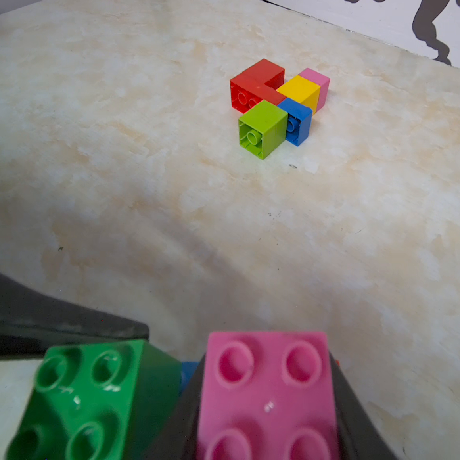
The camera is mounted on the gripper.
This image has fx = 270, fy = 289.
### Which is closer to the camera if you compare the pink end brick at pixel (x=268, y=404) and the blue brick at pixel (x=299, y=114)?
pink end brick

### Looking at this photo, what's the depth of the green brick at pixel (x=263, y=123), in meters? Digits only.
0.249

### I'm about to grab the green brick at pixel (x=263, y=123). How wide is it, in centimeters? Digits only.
5.2

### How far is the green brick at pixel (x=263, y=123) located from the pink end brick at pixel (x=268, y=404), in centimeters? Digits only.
22.2

